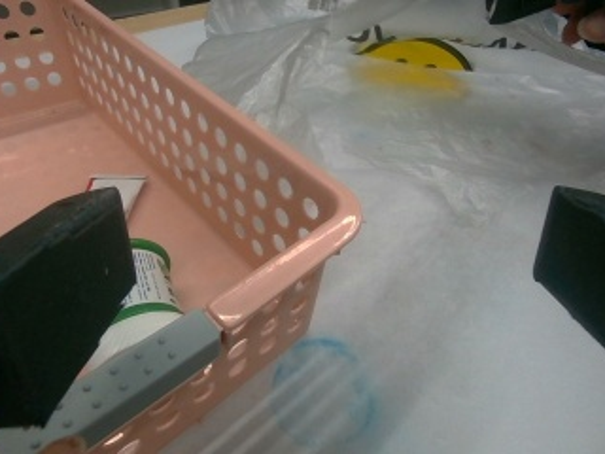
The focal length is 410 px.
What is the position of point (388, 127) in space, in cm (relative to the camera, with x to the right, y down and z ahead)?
(7.0, -8.1, 33.3)

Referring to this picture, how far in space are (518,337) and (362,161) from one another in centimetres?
15.5

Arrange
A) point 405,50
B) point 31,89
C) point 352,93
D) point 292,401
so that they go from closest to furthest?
point 292,401, point 31,89, point 352,93, point 405,50

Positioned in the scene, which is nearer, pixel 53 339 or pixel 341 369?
pixel 53 339

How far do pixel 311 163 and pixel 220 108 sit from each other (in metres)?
0.053

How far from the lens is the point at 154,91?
0.220 metres

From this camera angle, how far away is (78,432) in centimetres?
8.4

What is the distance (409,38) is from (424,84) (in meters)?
0.055

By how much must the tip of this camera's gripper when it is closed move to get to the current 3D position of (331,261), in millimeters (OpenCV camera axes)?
(9, 24, 124)

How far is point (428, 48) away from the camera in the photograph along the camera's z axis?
0.415 m

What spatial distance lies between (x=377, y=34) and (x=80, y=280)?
16.07 inches

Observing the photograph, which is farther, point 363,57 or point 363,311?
point 363,57

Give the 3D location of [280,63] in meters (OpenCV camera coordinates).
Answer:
(-0.019, -0.143, 0.359)

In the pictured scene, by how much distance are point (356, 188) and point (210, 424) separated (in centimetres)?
17.1

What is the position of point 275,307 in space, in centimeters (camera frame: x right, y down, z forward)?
(-1.0, 2.9, 14.9)

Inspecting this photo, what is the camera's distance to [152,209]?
24.6cm

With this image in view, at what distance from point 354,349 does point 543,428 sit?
0.088 m

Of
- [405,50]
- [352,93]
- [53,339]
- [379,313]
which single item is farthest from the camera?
[405,50]

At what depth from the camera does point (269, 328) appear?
0.160 metres

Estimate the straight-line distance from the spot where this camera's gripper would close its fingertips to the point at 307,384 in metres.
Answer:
0.105

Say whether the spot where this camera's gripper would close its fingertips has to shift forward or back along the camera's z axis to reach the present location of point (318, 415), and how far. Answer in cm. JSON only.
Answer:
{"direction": "forward", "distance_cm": 6.5}

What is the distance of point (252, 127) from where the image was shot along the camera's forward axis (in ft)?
0.560

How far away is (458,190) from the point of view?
286 millimetres

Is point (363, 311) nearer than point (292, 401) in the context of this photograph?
No

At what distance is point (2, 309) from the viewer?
0.176 feet

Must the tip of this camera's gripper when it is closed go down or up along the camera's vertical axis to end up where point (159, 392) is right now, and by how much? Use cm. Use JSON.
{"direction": "down", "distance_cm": 4.4}

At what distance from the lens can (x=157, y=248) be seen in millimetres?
187
